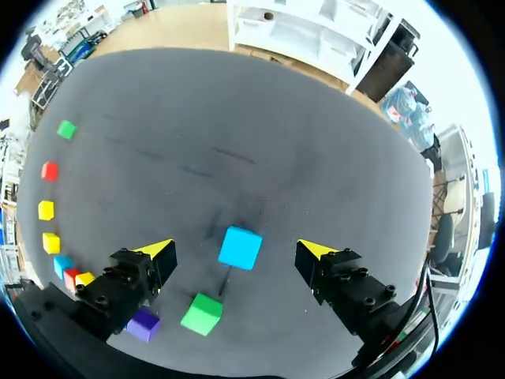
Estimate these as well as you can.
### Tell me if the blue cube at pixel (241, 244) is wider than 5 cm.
no

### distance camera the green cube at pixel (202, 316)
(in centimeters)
11.4 cm

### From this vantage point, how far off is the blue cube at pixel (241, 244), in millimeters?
131 mm

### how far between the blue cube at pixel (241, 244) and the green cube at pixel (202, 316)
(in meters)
0.082 m

